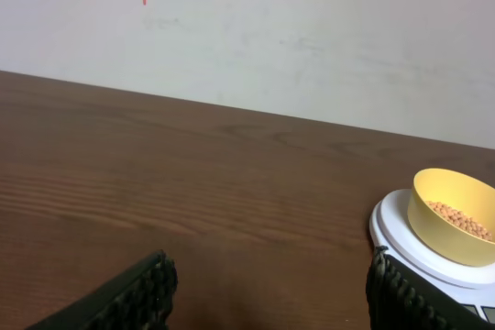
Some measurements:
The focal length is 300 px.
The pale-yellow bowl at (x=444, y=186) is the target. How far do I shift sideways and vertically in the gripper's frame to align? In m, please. Move the gripper 0.204 metres right and 0.108 metres down.
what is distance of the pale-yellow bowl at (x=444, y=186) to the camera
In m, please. Close to 0.357 metres.
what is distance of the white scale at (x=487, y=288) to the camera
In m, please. Close to 0.294 metres.
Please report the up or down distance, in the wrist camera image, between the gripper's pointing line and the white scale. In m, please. Roughly 0.167 metres down.
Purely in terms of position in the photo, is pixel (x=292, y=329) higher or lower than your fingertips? In the photo, pixel (x=292, y=329) appears lower than the fingertips.
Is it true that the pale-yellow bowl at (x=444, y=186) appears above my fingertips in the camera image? Yes.
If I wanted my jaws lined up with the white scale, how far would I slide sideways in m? My estimate is 0.212 metres right.
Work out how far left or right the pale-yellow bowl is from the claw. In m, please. That's 0.204 metres right.
